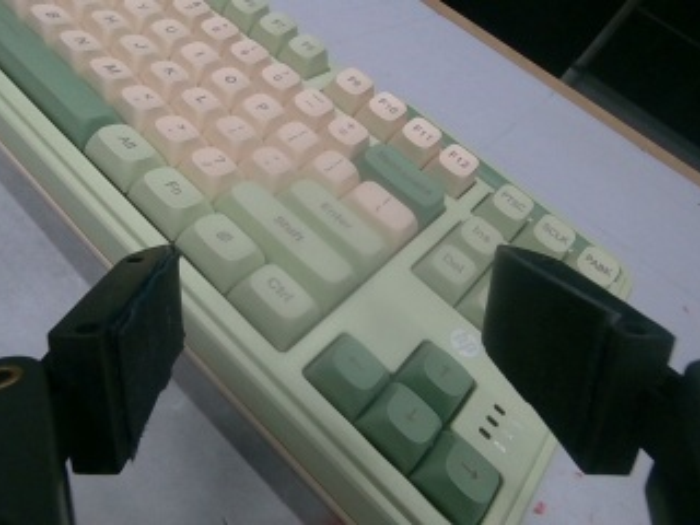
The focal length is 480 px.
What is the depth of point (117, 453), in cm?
6.8
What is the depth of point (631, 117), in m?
1.413
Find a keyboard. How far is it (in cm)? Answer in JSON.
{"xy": [180, 114], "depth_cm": 17.5}
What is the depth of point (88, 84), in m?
0.171
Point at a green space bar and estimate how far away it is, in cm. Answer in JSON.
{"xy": [31, 64], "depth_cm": 16.3}
